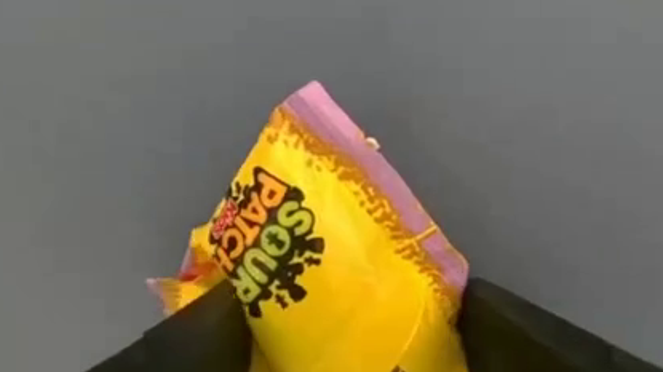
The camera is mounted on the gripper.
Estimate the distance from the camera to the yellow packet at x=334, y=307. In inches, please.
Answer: 3.4 inches
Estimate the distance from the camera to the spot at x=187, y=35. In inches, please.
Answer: 3.7 inches
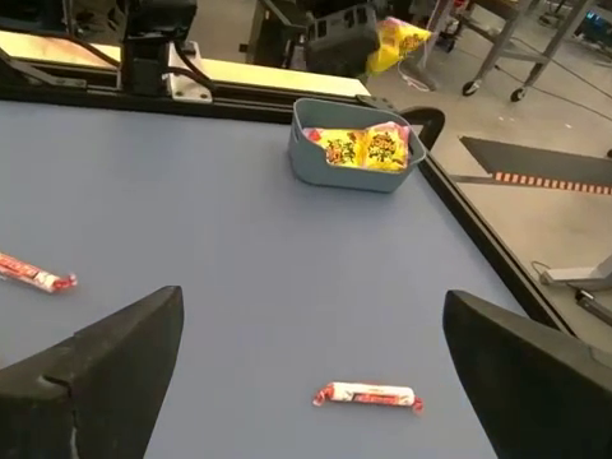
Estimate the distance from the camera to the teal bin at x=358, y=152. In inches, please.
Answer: 19.4 inches
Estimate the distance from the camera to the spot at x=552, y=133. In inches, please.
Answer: 136.5 inches
